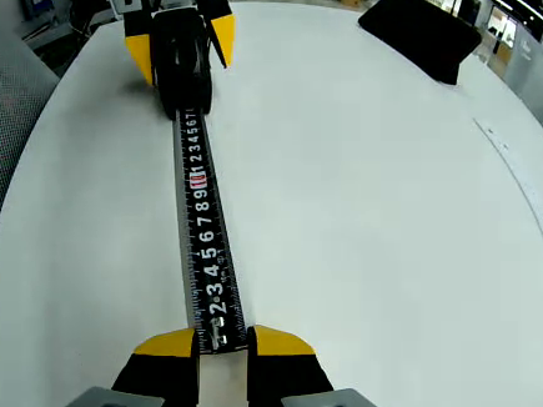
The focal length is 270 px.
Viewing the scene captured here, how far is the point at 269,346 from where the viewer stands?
0.282 feet

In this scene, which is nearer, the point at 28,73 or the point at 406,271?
the point at 406,271

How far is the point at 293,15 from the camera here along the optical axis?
1.399ft

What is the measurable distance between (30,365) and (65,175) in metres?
0.153

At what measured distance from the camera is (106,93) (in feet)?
0.772

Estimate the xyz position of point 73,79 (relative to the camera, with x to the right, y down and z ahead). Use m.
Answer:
(-0.266, -0.175, 0.258)

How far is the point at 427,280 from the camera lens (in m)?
0.152

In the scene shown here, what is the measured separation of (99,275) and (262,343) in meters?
0.110

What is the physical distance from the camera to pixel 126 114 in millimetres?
213

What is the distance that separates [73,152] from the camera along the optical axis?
0.597ft

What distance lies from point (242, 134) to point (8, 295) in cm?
22.4

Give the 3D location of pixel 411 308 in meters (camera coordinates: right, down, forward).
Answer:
(0.091, 0.065, 0.141)

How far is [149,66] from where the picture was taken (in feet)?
0.649

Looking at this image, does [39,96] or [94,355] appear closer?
[94,355]

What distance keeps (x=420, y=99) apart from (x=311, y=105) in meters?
0.162

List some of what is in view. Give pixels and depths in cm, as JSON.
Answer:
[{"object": "blade", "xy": [202, 232], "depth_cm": 14.4}, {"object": "case", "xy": [181, 56], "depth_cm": 18.3}]

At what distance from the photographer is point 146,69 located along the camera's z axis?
19.9cm
